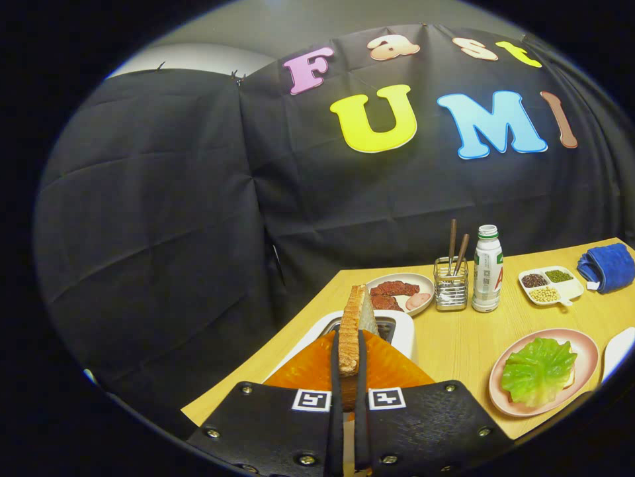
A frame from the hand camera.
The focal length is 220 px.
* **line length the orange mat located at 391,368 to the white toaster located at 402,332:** 4.2in
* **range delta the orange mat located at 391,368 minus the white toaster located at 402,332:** -3.6in
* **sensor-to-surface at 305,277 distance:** 39.4in
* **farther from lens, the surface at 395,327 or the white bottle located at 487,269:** the white bottle located at 487,269
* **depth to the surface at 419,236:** 27.9in
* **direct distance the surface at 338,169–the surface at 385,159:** 7.3in
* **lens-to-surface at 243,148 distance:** 36.4in
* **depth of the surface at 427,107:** 22.4in
